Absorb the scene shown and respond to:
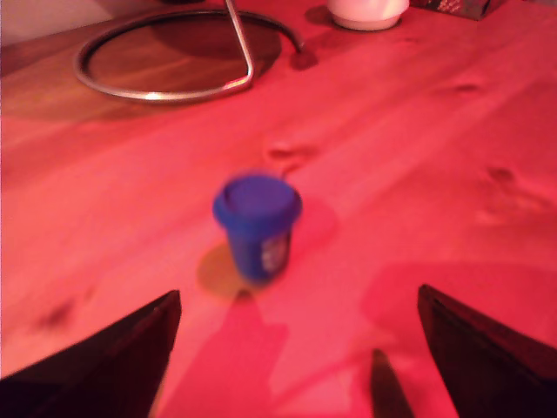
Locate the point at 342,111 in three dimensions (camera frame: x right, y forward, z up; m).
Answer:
(0.046, 0.280, 0.070)

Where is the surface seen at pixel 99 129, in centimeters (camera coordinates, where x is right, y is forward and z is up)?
(-11.8, 26.4, 5.3)

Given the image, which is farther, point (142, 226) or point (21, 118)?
point (21, 118)

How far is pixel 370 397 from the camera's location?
13.9cm

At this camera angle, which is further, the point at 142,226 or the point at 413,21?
the point at 413,21

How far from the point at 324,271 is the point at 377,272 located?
2.4 centimetres

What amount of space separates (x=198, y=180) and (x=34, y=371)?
15.1 centimetres

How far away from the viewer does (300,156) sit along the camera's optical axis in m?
0.241

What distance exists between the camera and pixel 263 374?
144mm

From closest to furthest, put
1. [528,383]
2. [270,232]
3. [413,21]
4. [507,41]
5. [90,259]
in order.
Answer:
[528,383], [270,232], [90,259], [507,41], [413,21]

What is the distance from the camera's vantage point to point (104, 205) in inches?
8.28

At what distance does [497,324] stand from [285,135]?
0.597 feet

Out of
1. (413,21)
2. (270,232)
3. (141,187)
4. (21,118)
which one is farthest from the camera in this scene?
(413,21)

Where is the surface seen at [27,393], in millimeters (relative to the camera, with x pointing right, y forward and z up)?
(-43, 68, -32)

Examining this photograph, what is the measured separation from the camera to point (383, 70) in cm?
32.6

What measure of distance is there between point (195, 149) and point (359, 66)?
6.59 inches

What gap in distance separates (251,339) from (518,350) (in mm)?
94

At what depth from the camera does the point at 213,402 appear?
0.137 m

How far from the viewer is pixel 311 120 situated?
0.887ft

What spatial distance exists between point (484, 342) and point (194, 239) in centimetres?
13.4

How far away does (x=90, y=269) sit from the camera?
0.179 meters

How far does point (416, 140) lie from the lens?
25.2 centimetres

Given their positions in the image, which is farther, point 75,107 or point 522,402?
point 75,107
